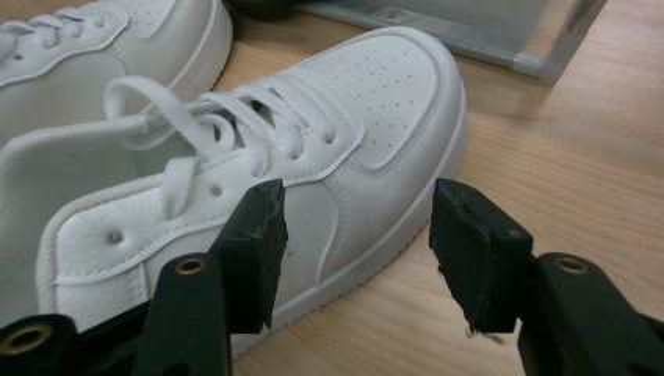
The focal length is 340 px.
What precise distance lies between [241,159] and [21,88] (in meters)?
0.136

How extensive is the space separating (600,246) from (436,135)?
97 millimetres

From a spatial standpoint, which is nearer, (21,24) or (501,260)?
(501,260)

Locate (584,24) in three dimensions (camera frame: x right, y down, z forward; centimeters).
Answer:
(13.7, -8.8, 18.2)

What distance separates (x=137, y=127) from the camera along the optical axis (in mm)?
121

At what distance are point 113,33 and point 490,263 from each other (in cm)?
23.1

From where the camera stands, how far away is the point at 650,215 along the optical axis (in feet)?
0.547

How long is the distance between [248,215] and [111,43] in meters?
0.184

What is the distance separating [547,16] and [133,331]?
0.961 ft

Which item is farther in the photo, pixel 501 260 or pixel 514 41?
pixel 514 41

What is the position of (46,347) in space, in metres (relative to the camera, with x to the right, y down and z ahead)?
(-0.043, 0.024, 0.051)

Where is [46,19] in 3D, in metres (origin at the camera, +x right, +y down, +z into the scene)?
(-0.162, -0.096, 0.193)

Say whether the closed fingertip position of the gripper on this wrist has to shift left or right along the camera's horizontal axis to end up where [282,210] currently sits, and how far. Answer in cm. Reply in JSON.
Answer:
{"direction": "left", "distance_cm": 2.2}

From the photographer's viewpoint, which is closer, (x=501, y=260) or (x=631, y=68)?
(x=501, y=260)

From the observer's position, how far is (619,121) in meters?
0.192

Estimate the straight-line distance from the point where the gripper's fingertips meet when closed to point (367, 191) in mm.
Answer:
39

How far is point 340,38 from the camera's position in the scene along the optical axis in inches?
10.33

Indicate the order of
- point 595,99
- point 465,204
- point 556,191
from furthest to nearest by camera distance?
point 595,99
point 556,191
point 465,204

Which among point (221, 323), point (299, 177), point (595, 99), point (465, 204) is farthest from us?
point (595, 99)

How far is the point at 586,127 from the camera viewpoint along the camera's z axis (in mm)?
194

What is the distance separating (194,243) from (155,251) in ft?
0.035

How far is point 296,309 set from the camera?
15.9cm

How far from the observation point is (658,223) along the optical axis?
0.540 ft

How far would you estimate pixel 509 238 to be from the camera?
0.227 feet

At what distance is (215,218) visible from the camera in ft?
0.349

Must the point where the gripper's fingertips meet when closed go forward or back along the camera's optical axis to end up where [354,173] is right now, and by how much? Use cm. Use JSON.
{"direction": "forward", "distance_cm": 3.6}

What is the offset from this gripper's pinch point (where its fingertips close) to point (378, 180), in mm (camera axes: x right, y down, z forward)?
(12, -10, 40)
